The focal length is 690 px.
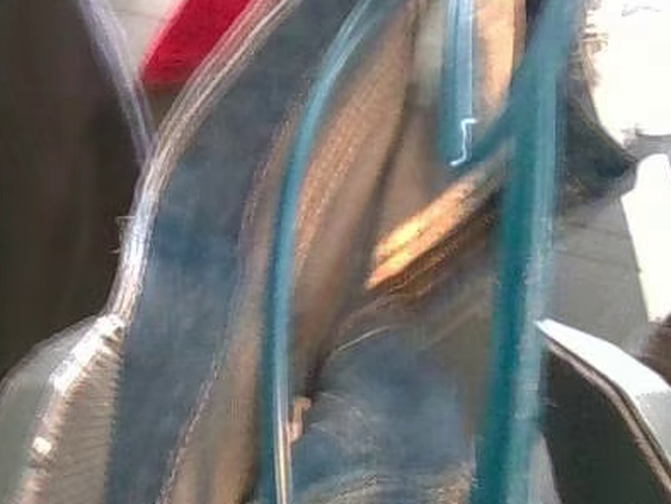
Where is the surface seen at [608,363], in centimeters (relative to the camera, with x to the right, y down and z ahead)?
(3.4, 1.4, 9.0)

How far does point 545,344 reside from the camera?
0.10 meters

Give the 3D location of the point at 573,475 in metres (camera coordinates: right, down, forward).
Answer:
(0.031, 0.030, 0.094)

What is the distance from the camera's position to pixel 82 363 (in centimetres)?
8.8

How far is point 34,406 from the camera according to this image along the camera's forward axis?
7.7cm

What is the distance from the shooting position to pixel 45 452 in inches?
2.86

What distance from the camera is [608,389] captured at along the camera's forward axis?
0.09 m

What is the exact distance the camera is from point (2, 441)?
0.07 metres

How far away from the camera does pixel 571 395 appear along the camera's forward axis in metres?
0.09

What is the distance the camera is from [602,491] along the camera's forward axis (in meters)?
0.09

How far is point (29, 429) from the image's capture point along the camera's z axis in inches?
2.88

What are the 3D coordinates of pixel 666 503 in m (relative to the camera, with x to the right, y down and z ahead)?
(0.036, 0.027, 0.078)
